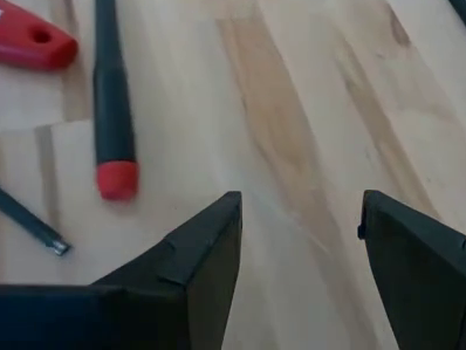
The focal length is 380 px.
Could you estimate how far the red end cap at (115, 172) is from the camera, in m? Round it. 0.13 metres.
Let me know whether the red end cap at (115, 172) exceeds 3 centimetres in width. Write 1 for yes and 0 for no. 0
